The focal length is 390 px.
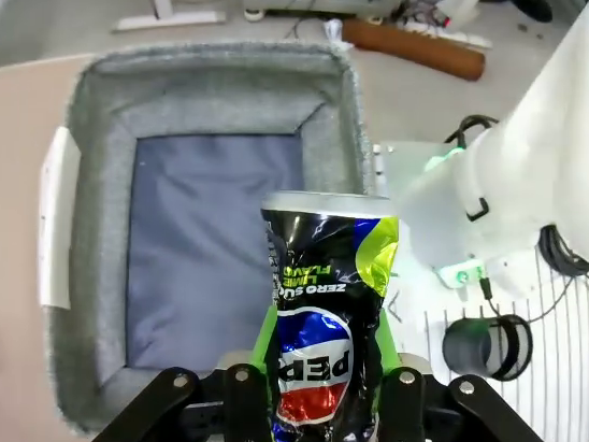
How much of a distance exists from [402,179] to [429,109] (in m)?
1.040

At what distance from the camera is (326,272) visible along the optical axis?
0.124 m

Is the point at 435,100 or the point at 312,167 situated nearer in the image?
the point at 312,167

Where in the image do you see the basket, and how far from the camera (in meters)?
(210,87), 0.330 meters

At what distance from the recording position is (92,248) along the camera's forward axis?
11.79 inches

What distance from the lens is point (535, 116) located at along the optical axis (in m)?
0.259

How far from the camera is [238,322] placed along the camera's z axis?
1.062 ft

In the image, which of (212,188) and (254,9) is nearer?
(212,188)

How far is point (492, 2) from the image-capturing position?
1.684m

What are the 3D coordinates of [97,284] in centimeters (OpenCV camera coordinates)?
(-16.8, 5.3, 30.0)

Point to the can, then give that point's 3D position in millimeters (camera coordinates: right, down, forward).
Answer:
(321, 318), at (9, 32, 126)

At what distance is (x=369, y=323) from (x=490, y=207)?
0.279 m

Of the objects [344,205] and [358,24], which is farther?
[358,24]

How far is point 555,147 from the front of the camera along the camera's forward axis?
254 mm

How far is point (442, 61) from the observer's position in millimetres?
1432

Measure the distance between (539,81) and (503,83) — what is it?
1559 mm

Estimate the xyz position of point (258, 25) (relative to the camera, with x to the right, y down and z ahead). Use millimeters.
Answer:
(-138, -754, 1372)

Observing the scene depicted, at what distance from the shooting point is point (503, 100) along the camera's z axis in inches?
58.43

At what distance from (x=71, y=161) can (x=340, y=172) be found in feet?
0.718
